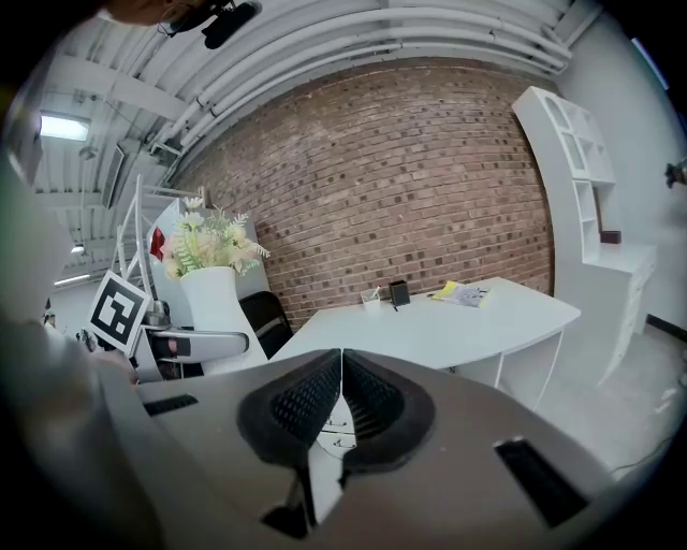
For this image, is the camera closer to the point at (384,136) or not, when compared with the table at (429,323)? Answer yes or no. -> No.
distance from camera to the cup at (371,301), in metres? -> It's roughly 0.862 m from the lens.
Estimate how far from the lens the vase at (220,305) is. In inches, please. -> Approximately 6.7 in.
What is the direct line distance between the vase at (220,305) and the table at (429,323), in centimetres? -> That's roughly 66.8 cm.
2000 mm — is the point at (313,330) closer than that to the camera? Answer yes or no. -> Yes.
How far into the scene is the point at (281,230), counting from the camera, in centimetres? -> That's 106.1 cm.
